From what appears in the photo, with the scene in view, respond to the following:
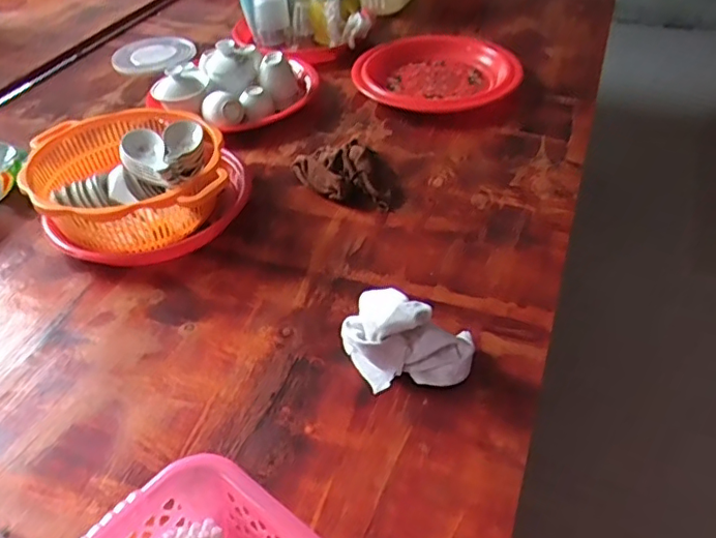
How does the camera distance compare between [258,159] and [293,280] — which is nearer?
[293,280]

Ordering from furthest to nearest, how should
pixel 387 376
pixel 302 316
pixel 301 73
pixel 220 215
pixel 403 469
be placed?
pixel 301 73
pixel 220 215
pixel 302 316
pixel 387 376
pixel 403 469

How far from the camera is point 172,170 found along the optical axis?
0.636 m

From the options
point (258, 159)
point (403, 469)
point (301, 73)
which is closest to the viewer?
point (403, 469)

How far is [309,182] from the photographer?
29.20 inches

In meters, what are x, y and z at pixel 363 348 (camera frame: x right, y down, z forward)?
(0.005, 0.069, 0.524)

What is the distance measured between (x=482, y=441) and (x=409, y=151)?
440 millimetres

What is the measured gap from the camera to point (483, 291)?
2.013 feet

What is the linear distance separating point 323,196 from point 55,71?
0.615 metres

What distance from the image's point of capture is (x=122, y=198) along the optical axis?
68.6cm

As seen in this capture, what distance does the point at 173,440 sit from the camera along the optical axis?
498 millimetres

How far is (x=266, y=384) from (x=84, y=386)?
0.168 metres

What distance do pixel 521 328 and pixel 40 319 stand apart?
478 mm

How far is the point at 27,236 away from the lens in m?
0.702

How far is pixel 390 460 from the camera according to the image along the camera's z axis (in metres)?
0.475

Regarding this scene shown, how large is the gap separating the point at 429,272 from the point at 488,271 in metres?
0.063

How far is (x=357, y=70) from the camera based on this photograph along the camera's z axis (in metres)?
0.921

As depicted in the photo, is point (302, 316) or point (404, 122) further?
point (404, 122)

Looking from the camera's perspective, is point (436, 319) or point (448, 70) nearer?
point (436, 319)

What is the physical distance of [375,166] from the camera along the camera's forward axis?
0.740 m

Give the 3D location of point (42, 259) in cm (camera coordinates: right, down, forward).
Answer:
(-35.1, -1.1, 66.6)

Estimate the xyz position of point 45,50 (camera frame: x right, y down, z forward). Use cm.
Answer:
(-56.4, -39.5, 107.8)
